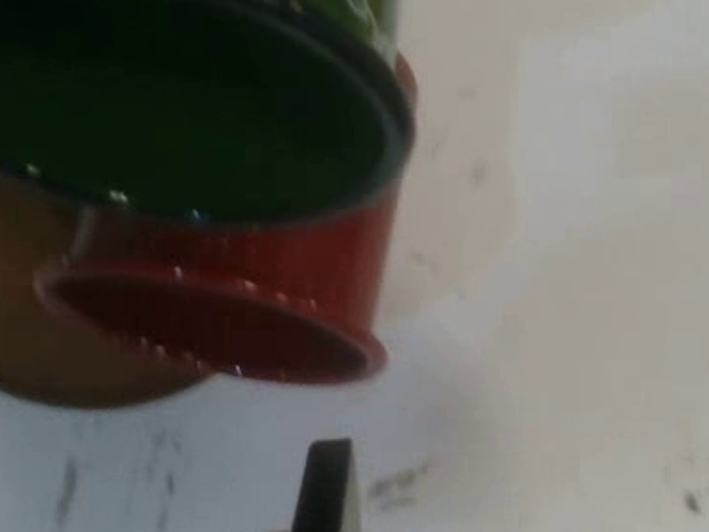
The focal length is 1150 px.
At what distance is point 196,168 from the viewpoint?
22.4 cm

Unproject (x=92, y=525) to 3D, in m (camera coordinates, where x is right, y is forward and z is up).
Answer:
(-0.090, 0.403, -0.090)

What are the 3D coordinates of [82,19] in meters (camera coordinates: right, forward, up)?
(-0.049, 0.211, 0.045)

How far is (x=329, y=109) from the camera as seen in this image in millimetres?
200

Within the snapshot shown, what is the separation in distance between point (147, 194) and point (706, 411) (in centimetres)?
26.5

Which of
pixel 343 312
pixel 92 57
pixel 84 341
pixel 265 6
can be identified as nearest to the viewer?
pixel 265 6

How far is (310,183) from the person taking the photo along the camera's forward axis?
216 millimetres

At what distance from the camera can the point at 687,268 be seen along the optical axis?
42.8cm

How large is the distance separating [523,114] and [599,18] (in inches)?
2.00

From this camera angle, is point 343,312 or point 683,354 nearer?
point 343,312

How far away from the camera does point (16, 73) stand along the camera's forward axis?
0.688 feet

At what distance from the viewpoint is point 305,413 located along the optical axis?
413mm

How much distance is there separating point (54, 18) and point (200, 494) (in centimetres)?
23.4

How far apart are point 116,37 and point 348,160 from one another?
49 mm

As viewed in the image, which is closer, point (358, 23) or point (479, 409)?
point (358, 23)

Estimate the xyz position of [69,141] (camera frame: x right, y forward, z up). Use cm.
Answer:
(-5.4, 21.9, 2.3)

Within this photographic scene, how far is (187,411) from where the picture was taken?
1.352ft

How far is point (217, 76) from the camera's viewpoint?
21.5 centimetres

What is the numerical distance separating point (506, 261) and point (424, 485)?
88mm

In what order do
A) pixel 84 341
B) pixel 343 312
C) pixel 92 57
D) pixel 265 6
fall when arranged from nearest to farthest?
1. pixel 265 6
2. pixel 92 57
3. pixel 343 312
4. pixel 84 341

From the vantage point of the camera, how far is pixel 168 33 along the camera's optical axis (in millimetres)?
214

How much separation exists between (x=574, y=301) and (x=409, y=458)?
0.279 feet

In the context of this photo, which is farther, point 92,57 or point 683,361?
point 683,361
